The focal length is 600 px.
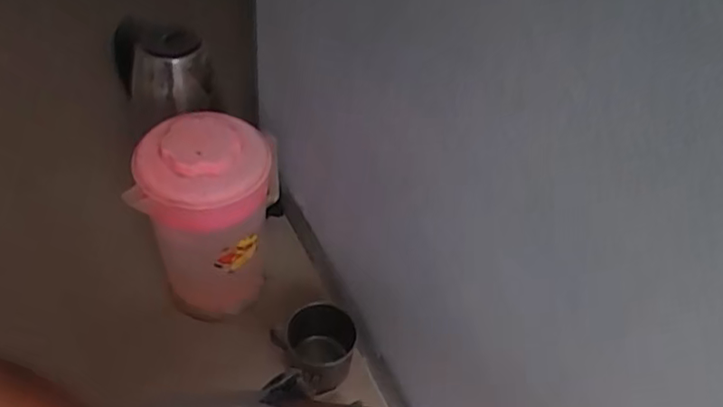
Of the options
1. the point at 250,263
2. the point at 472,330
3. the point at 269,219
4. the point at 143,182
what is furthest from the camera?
the point at 269,219

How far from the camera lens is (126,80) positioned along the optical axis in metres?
1.125

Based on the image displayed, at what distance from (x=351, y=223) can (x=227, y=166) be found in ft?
0.535

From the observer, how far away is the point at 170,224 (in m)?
0.687

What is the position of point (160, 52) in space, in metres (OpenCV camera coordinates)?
(-0.317, -0.239, 0.943)

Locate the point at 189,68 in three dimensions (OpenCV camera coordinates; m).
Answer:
(-0.279, -0.219, 0.969)

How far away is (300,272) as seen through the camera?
91.7 centimetres

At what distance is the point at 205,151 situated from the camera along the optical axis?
0.702m

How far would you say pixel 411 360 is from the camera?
2.304 ft

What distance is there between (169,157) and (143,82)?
0.453 meters

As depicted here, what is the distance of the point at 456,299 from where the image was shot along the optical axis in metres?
0.607

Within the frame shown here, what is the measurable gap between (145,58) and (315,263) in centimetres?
46.6

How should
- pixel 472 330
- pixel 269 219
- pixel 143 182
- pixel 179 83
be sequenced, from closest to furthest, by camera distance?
pixel 472 330
pixel 143 182
pixel 269 219
pixel 179 83

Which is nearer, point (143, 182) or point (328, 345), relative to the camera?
point (143, 182)

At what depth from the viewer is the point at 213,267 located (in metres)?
0.754

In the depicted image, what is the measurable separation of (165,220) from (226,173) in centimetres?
8.9

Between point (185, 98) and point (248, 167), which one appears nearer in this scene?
point (248, 167)

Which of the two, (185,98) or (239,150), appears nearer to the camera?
(239,150)

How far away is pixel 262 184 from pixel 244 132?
0.094 metres

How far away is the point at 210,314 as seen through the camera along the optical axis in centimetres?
83.6

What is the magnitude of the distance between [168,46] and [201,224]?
393mm

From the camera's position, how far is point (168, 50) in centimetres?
92.5

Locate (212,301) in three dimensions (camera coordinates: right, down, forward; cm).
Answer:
(-20.2, 13.3, 81.0)
